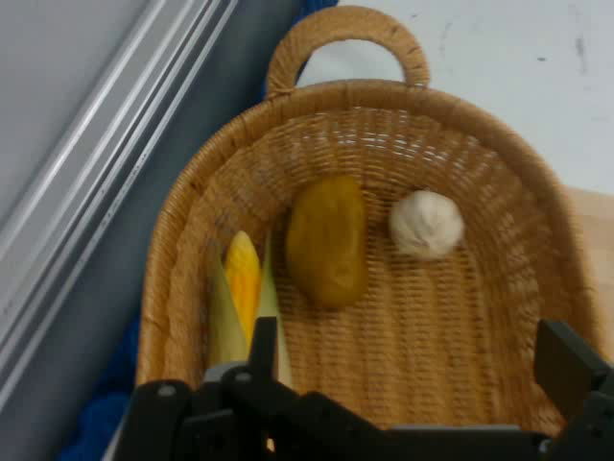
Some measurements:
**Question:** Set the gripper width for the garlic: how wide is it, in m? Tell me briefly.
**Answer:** Around 0.047m, I'd say.

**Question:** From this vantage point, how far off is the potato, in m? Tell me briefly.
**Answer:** Maybe 0.371m.

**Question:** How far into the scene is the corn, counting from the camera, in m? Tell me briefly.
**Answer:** I'd estimate 0.375m.

